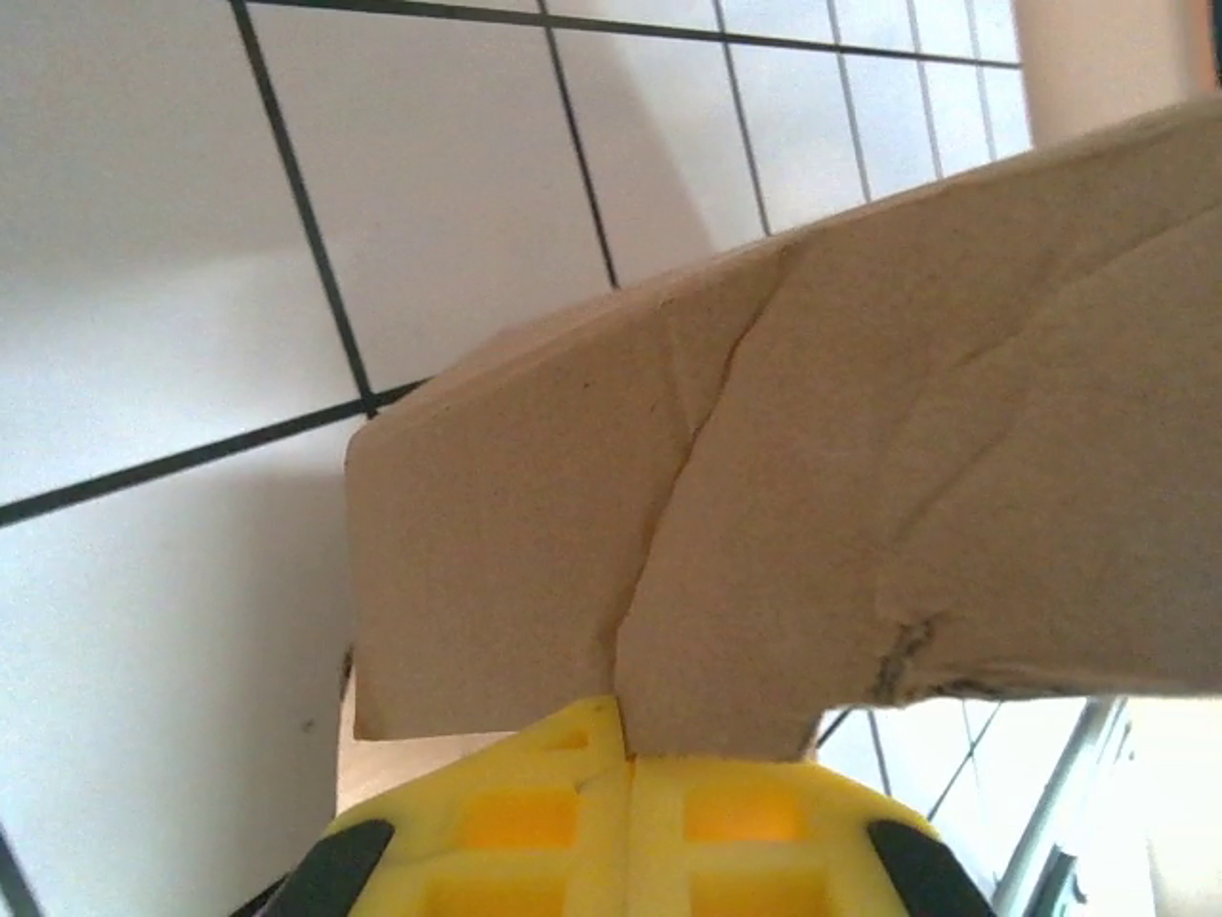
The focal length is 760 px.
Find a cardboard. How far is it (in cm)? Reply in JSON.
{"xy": [884, 457], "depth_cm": 6.6}
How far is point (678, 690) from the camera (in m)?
0.081
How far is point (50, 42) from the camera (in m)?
0.150
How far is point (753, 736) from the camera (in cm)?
7.5
